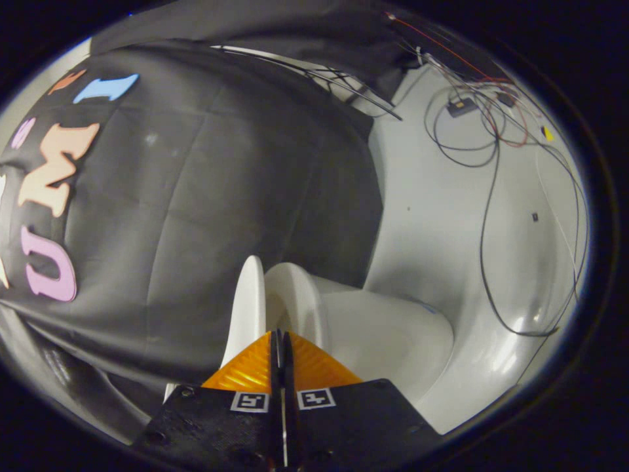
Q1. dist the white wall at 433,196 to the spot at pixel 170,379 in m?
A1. 0.992

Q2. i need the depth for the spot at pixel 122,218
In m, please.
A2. 0.375

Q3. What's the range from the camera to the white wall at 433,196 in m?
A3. 0.478

